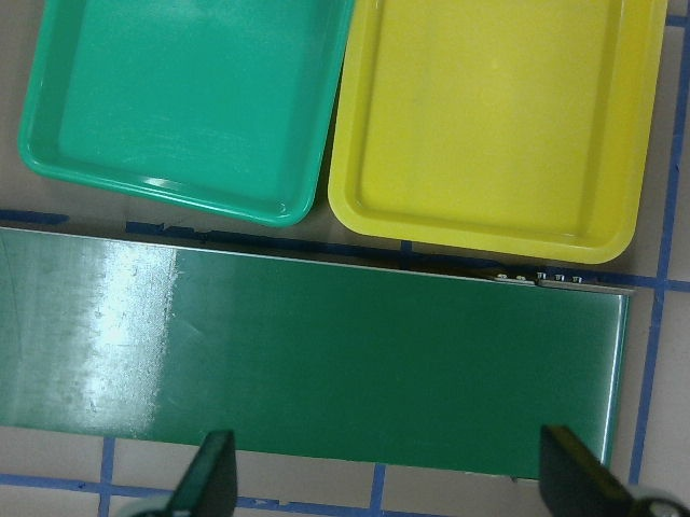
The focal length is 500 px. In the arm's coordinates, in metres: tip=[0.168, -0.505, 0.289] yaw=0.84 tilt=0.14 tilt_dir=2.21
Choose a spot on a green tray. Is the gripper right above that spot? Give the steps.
Green tray: pixel (195, 105)
Going straight down, the gripper lands at: (356, 342)
Offset right in the picture ≈ -0.132 m
Offset up in the picture ≈ 0.203 m
Picture right, in the arm's axes = (cos(yaw), sin(yaw)) = (cos(0.84), sin(0.84)) = (0.667, 0.745)
Picture up, in the arm's axes = (-sin(yaw), cos(yaw)) = (-0.745, 0.667)
Move = offset right × picture right + offset up × picture up = -0.132 × (0.667, 0.745) + 0.203 × (-0.745, 0.667) = (-0.239, 0.037) m
Target = tip + move = (0.168, -0.505) + (-0.239, 0.037) = (-0.071, -0.468) m
Distance to move = √((-0.239)² + 0.037²) = 0.242 m
Lined up (within 0.02 m)? 0.242 ≥ 0.02, so no
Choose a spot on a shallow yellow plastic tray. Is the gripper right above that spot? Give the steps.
Shallow yellow plastic tray: pixel (494, 117)
Going straight down, the gripper lands at: (356, 342)
Offset right in the picture ≈ 0.128 m
Offset up in the picture ≈ 0.186 m
Picture right, in the arm's axes = (cos(yaw), sin(yaw)) = (cos(0.84), sin(0.84)) = (0.667, 0.745)
Picture up, in the arm's axes = (-sin(yaw), cos(yaw)) = (-0.745, 0.667)
Move = offset right × picture right + offset up × picture up = 0.128 × (0.667, 0.745) + 0.186 × (-0.745, 0.667) = (-0.053, 0.219) m
Target = tip + move = (0.168, -0.505) + (-0.053, 0.219) = (0.115, -0.286) m
Distance to move = √((-0.053)² + 0.219²) = 0.225 m
Lined up (within 0.02 m)? 0.225 ≥ 0.02, so no
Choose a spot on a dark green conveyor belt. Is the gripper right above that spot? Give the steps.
Dark green conveyor belt: pixel (149, 341)
Going straight down, the gripper lands at: (356, 342)
Offset right in the picture ≈ -0.155 m
Offset up in the picture ≈ 0.006 m
Picture right, in the arm's axes = (cos(yaw), sin(yaw)) = (cos(0.84), sin(0.84)) = (0.667, 0.745)
Picture up, in the arm's axes = (-sin(yaw), cos(yaw)) = (-0.745, 0.667)
Move = offset right × picture right + offset up × picture up = -0.155 × (0.667, 0.745) + 0.006 × (-0.745, 0.667) = (-0.108, -0.111) m
Target = tip + move = (0.168, -0.505) + (-0.108, -0.111) = (0.060, -0.616) m
Distance to move = √((-0.108)² + (-0.111)²) = 0.155 m
Lined up (within 0.02 m)? 0.155 ≥ 0.02, so no
